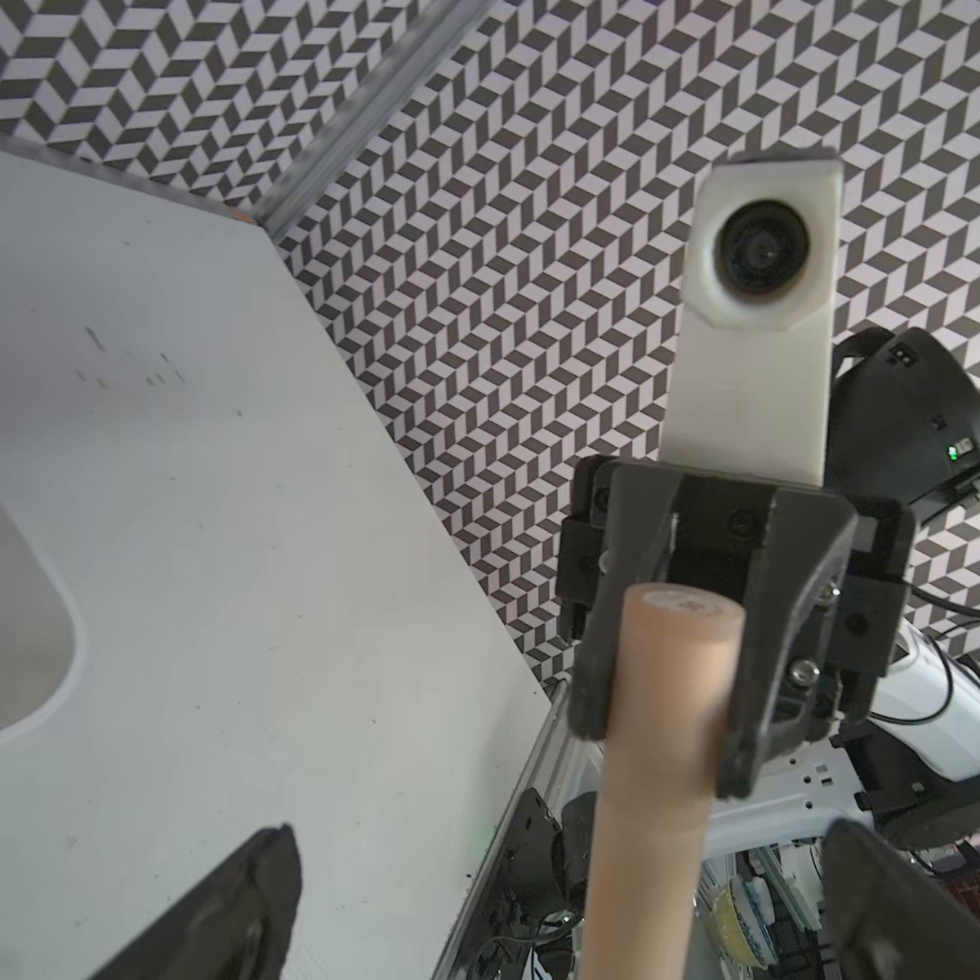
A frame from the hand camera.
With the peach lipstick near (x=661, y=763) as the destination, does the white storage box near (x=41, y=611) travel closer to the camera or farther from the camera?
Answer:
Closer.
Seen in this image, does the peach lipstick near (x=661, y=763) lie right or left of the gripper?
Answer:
Right.
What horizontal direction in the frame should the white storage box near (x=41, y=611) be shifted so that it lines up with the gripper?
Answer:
Right.
